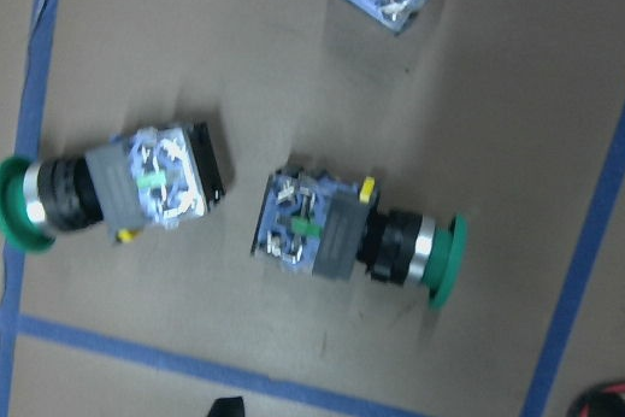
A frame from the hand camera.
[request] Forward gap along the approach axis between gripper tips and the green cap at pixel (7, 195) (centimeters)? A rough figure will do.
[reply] Only counting the approach direction, the green cap at pixel (7, 195) is forward of the fingertip plane by 6 centimetres.
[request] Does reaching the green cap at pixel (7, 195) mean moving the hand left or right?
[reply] From the hand's current position, the green cap at pixel (7, 195) is to the left.
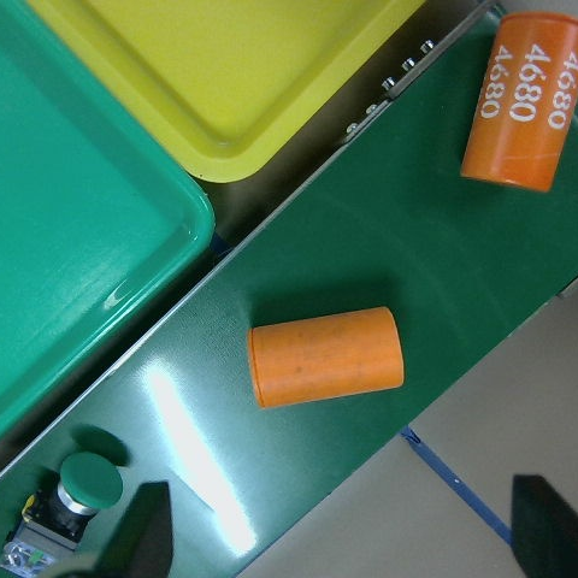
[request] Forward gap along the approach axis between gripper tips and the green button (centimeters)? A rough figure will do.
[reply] Only counting the approach direction, the green button is forward of the fingertip plane by 16 centimetres.
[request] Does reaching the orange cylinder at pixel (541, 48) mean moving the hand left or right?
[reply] From the hand's current position, the orange cylinder at pixel (541, 48) is to the right.
